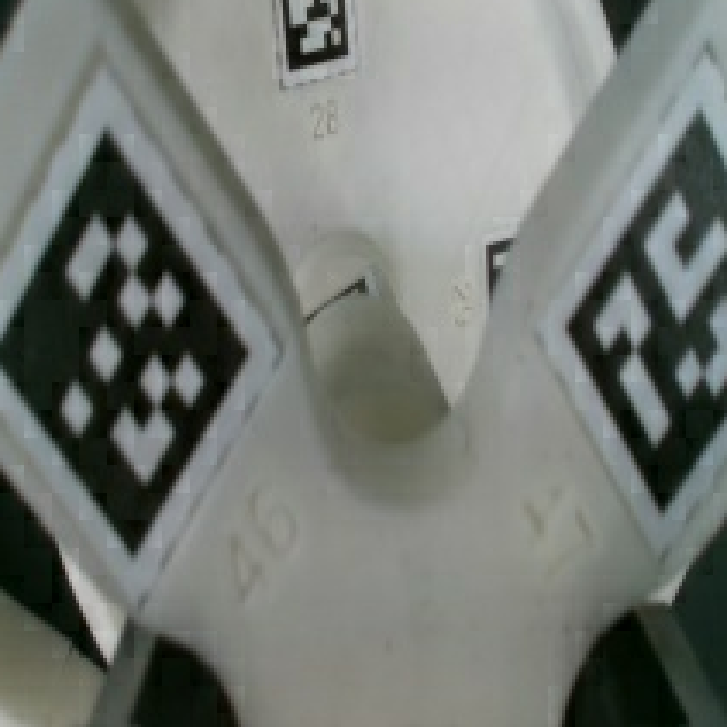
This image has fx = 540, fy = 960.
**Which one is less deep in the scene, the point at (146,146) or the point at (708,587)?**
point at (146,146)

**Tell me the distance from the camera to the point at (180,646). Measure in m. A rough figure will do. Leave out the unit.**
0.06

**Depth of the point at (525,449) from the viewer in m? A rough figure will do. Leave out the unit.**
0.06

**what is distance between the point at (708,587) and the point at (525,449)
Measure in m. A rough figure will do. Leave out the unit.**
0.22

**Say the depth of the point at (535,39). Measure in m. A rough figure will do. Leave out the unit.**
0.18

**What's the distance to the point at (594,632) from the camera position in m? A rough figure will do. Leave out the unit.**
0.06

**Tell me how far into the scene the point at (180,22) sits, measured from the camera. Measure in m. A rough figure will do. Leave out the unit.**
0.17

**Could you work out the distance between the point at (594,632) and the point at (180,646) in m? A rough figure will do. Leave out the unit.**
0.05

